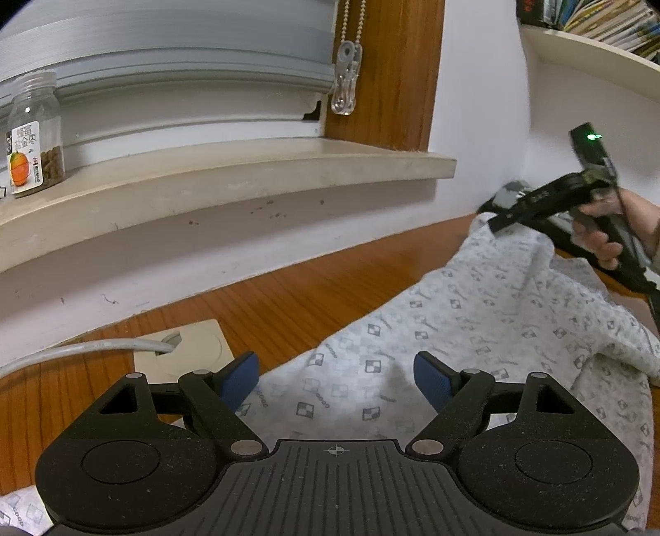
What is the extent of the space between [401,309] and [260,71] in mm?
258

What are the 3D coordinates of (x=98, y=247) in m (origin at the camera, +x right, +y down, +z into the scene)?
(-0.165, -0.025, 0.166)

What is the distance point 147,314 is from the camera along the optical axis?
0.210 m

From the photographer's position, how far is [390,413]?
0.154 meters

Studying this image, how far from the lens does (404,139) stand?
12.34 inches

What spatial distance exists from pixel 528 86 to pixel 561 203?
1.837 ft

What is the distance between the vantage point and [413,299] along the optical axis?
9.48 inches

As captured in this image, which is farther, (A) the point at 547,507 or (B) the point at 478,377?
(B) the point at 478,377

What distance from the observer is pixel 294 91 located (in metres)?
0.309

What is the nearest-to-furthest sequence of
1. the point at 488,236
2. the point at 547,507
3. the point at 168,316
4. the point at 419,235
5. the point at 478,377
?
the point at 547,507 → the point at 478,377 → the point at 168,316 → the point at 488,236 → the point at 419,235

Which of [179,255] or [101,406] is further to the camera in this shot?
[179,255]

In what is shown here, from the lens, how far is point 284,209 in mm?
270

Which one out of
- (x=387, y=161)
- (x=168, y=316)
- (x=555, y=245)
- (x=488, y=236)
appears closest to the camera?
(x=168, y=316)

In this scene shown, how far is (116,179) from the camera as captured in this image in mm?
138

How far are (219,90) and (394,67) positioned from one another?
0.185 meters

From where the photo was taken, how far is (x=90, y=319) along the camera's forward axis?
6.99 inches

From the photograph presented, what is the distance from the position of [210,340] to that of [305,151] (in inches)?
6.47

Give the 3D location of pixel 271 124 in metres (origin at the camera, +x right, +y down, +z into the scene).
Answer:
(-0.075, -0.181, 0.315)

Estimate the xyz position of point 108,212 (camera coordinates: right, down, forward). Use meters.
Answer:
(-0.125, -0.038, 0.132)

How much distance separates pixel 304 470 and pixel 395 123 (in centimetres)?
33.4

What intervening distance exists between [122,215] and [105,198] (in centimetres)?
1.5

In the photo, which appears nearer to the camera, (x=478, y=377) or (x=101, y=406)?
(x=101, y=406)

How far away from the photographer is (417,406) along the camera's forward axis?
0.514 ft
